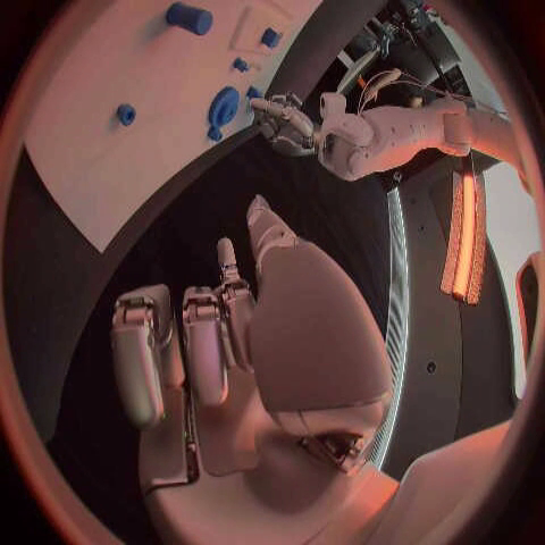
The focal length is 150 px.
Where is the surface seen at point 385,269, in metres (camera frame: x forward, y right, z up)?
(1.406, 1.300, 0.024)

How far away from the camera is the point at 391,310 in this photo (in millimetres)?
1257

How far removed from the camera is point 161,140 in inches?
5.28

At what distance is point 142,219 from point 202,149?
5.77 inches

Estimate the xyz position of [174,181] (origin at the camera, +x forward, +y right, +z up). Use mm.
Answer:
(244, -182, 142)

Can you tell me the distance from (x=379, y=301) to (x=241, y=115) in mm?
1533

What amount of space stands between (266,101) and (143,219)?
29.4 cm

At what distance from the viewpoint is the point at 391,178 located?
217.4 centimetres

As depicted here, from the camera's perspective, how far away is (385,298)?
4.194 ft

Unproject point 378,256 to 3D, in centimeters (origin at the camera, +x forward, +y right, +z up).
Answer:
(136.7, 116.6, 13.9)

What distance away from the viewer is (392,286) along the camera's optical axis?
1.38 m

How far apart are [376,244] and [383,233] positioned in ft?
1.27

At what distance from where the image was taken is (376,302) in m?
1.17

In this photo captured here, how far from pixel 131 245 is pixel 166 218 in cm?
8.1

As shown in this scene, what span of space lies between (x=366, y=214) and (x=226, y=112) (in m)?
1.71

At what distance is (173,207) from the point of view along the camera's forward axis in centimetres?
26.2

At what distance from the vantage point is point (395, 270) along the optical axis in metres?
1.45

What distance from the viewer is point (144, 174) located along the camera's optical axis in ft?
0.47
